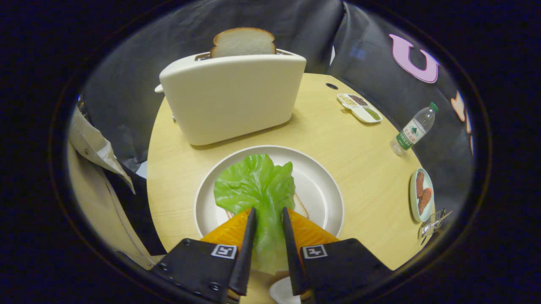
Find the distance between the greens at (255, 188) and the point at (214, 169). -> 0.073 meters
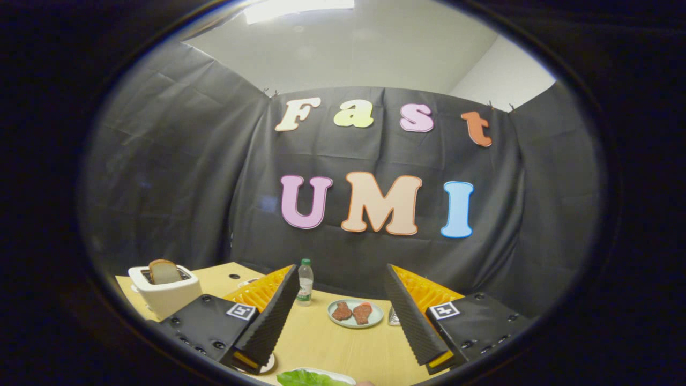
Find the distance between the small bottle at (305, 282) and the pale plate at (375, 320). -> 0.288 meters
